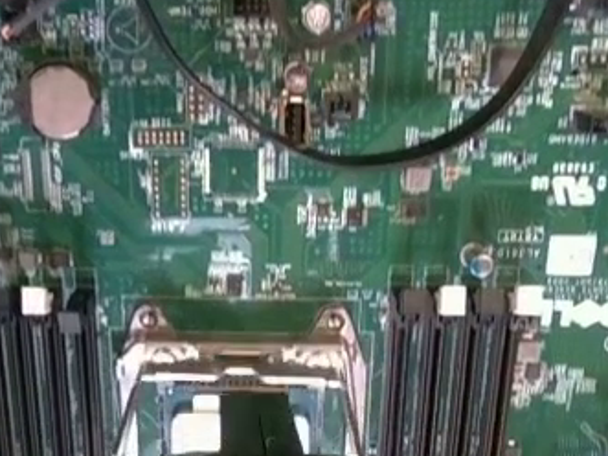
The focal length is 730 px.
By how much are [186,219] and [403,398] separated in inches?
3.38

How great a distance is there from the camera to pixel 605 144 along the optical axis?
0.211 m

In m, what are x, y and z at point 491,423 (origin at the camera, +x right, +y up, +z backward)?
(0.056, -0.060, -0.232)

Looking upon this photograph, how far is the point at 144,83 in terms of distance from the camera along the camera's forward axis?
7.76 inches

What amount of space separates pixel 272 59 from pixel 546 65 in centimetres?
7.3

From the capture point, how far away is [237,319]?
0.723 feet

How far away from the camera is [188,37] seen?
0.195 meters

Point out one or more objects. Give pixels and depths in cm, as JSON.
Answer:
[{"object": "socket", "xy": [237, 372], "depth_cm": 21.8}]

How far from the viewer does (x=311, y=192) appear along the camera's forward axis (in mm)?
210

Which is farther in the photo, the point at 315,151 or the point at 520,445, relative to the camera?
the point at 520,445

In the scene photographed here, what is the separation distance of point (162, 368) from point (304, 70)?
0.320 ft

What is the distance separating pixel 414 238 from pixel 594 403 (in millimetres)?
79

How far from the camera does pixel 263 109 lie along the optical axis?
0.661 feet

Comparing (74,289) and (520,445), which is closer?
(74,289)

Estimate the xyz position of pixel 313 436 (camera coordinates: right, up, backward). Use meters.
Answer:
(0.002, -0.064, -0.227)

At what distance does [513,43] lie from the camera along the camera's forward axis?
201mm

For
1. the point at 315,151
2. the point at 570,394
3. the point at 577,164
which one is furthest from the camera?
the point at 570,394

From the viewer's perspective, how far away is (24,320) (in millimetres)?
209
